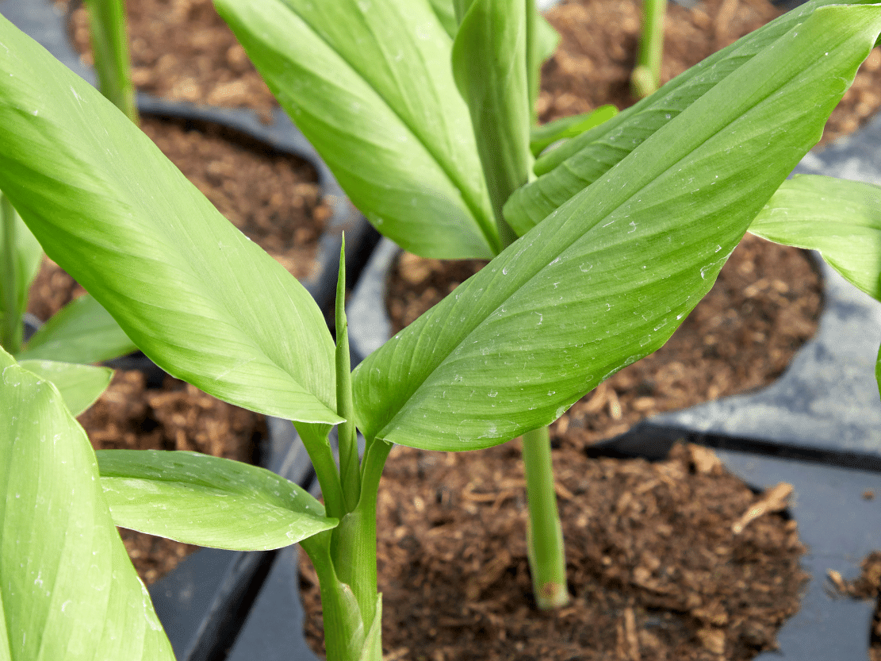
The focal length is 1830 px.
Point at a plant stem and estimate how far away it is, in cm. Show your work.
Location: (543, 524)
Opposite edges: (534, 428), (551, 609)
Apparent span = √((551 - 534)² + (609 - 428)²) = 182 px
True span ≈ 3.7 cm
Depth = focal length × true span / apparent span = 1830 × 3.7 / 182 = 37.2 cm
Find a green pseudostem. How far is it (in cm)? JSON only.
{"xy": [350, 613], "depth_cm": 29.2}
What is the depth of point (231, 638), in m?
0.386
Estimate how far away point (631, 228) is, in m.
0.268
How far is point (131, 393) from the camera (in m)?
0.452
